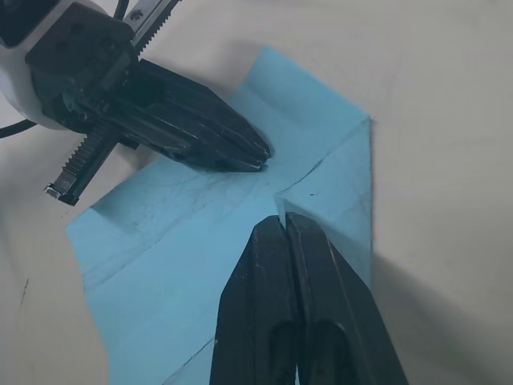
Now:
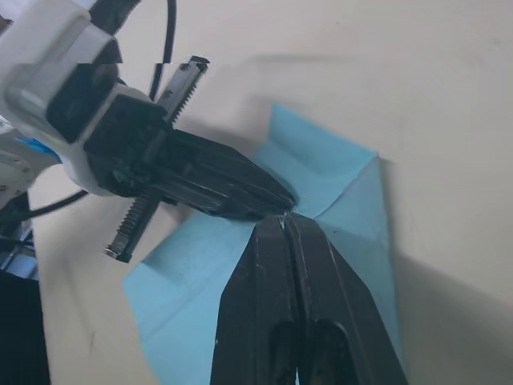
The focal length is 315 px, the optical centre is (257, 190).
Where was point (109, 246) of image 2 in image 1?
[51, 184]
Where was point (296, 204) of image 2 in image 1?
[271, 157]
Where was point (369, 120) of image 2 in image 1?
[356, 78]
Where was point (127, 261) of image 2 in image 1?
[72, 203]
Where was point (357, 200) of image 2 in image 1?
[340, 157]
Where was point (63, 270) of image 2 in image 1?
out of view
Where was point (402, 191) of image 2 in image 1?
[386, 153]
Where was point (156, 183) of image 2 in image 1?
[115, 117]
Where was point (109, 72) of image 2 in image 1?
out of view
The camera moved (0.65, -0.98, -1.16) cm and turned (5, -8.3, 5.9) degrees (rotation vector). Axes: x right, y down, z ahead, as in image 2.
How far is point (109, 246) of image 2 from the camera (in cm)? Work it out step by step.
Match in image 1: (51, 184)
Lens distortion: small
Without the rotation = (51, 184) rotated by (-5, 8.3, -5.9) degrees = (112, 228)
Parallax in y = 228 - 246 = -18 px
Pixels from centre = 228 - 190 = 38 px
Depth = (focal length × move down - pixels from centre × move ahead) / parallax = (315 × (-0.98) - 38 × (-1.16)) / (-18) = (-308.7 - (-44.08)) / (-18) = -264.62 / (-18) = 14.7 cm
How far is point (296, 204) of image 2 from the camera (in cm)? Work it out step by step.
Match in image 1: (271, 157)
Lens distortion: small
Without the rotation = (271, 157) rotated by (-5, 8.3, -5.9) degrees = (315, 181)
Parallax in y = 181 - 204 = -23 px
Pixels from centre = 181 - 190 = -9 px
Depth = (focal length × move down - pixels from centre × move ahead) / parallax = (315 × (-0.98) - (-9) × (-1.16)) / (-23) = (-308.7 - 10.44) / (-23) = -319.14 / (-23) = 13.9 cm
